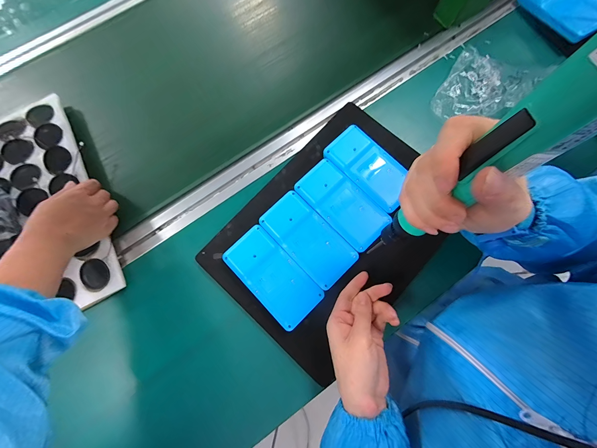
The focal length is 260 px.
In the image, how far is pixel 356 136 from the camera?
0.390 m

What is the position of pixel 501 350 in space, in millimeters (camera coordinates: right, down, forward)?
(186, 115, 234)

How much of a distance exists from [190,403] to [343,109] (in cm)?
49.9

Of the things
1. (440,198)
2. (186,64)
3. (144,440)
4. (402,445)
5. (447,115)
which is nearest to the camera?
(440,198)

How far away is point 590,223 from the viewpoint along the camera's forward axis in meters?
0.232

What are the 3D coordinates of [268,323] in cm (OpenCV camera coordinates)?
(-4.0, 13.7, 35.1)

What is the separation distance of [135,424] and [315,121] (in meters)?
0.520

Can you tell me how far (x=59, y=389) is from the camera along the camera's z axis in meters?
0.327

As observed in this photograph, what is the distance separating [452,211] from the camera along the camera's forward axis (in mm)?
170

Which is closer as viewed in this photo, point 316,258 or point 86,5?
point 316,258

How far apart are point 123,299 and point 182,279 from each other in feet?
0.273

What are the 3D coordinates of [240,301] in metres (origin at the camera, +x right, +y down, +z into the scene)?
(-0.081, 0.109, 0.359)

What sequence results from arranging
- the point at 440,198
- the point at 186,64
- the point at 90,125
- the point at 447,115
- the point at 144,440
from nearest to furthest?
1. the point at 440,198
2. the point at 144,440
3. the point at 447,115
4. the point at 90,125
5. the point at 186,64

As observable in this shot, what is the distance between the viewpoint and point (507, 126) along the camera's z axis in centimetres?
13.0

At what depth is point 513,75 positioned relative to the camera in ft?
1.366

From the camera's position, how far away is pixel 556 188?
0.753ft

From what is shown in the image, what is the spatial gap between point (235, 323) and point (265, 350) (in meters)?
0.056

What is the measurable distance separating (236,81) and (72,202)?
2.175 feet

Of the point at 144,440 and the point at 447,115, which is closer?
the point at 144,440

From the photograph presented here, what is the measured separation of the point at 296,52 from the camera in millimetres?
734

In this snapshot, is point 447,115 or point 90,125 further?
point 90,125

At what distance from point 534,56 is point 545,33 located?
0.182 feet

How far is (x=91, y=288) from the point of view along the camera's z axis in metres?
0.356
